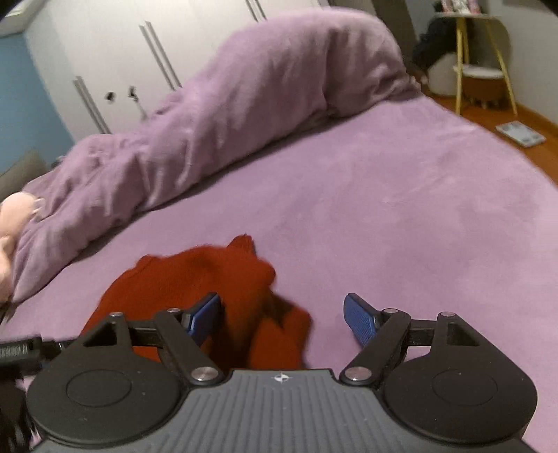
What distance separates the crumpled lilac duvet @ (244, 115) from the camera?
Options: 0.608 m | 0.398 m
0.398 m
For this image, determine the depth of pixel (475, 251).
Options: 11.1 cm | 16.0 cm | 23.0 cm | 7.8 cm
16.0 cm
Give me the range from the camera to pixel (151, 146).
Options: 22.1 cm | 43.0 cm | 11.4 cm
43.0 cm
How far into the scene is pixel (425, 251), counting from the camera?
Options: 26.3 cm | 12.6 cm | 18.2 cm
18.2 cm
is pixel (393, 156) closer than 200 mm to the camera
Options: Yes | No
No
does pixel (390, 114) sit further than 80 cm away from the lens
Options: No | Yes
No
